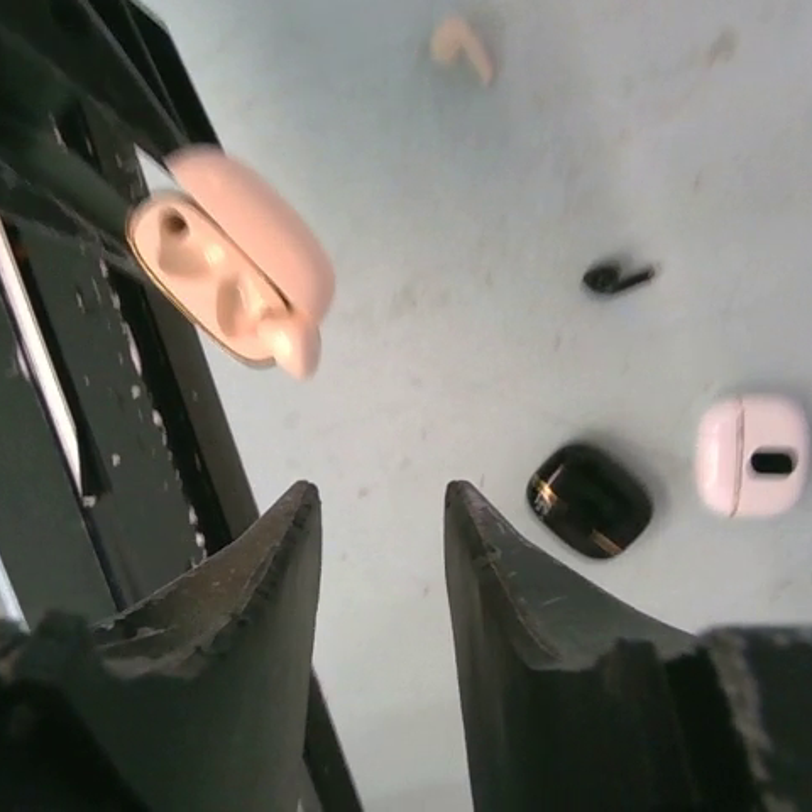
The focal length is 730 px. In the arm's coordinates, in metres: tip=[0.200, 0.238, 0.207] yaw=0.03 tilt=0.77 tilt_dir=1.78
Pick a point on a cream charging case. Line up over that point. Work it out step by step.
Cream charging case: pixel (753, 435)
Where the gripper would land: (458, 389)
Gap right in the picture: about 0.127 m
Gap up in the picture: about -0.017 m
Picture right, in the arm's axes = (cos(yaw), sin(yaw)) = (cos(0.03), sin(0.03)) = (1.000, 0.030)
Picture up, in the arm's axes = (-sin(yaw), cos(yaw)) = (-0.030, 1.000)
Move = gap right * picture right + gap up * picture up = 0.127 * (1.000, 0.030) + (-0.017) * (-0.030, 1.000) = (0.128, -0.013) m
Goal = tip + move = (0.200, 0.238) + (0.128, -0.013) = (0.328, 0.225) m
Distance to move = sqrt(0.128^2 + (-0.013)^2) = 0.129 m
Lined up before the move (within 0.02 m)? 0.129 >= 0.02, so no
